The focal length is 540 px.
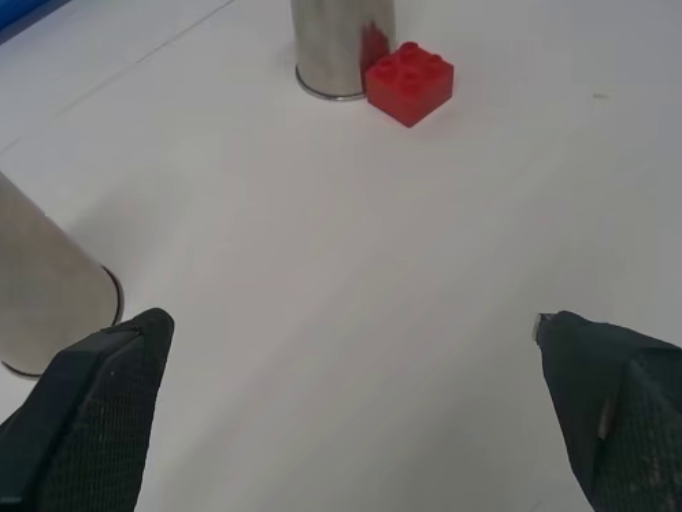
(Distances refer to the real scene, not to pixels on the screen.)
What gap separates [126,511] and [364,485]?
12.5 cm

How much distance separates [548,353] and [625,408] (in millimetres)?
23

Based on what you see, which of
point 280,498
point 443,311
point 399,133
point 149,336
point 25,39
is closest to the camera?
point 149,336

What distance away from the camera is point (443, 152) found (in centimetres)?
28.1

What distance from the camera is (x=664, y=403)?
0.218ft

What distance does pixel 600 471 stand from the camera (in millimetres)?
79

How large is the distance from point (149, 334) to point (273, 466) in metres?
0.12

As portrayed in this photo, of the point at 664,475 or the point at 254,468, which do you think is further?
the point at 254,468

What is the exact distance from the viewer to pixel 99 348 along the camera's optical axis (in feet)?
0.25

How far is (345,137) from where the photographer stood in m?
0.29

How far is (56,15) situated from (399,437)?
402 mm

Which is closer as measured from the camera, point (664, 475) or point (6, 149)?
point (664, 475)

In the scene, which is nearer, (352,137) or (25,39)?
(352,137)

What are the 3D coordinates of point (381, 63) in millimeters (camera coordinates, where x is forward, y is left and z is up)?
(297, -21, 103)

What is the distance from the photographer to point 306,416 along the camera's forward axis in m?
0.20

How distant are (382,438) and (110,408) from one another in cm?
14.1

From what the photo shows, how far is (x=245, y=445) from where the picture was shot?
19.6 centimetres

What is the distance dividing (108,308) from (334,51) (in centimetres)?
18.2

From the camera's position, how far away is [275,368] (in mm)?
216

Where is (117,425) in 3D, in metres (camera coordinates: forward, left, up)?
(0.072, 0.031, -0.023)

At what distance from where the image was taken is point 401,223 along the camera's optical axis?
0.26m

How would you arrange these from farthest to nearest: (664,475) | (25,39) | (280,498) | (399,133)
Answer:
(25,39) → (399,133) → (280,498) → (664,475)

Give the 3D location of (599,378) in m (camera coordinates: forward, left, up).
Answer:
(0.079, -0.037, -0.018)
